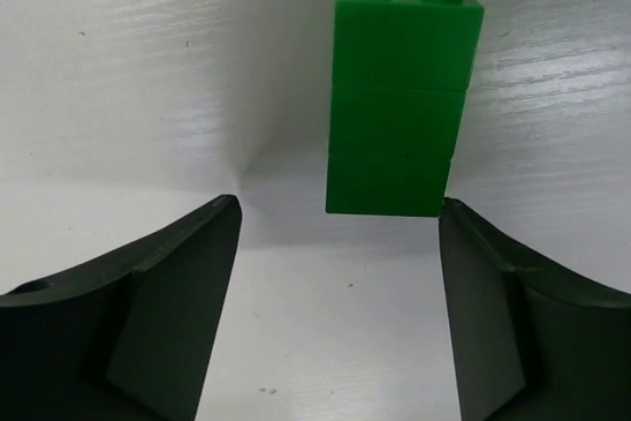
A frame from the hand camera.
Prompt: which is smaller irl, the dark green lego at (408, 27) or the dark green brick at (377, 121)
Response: The dark green brick

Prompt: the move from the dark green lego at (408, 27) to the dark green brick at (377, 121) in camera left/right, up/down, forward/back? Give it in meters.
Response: Left 0.006 meters, then down 0.019 meters, then forward 0.012 meters

